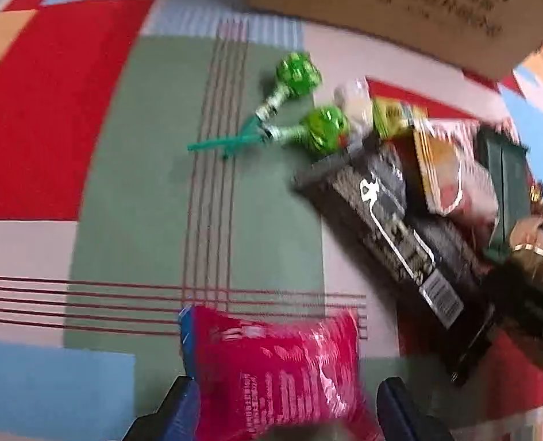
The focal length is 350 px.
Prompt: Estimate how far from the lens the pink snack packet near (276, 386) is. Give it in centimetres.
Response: ~10.2 cm

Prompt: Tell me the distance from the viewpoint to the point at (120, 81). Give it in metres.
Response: ~0.177 m

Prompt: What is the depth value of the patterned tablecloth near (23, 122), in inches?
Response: ~6.1 in

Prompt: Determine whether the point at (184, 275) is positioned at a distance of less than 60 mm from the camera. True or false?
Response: false

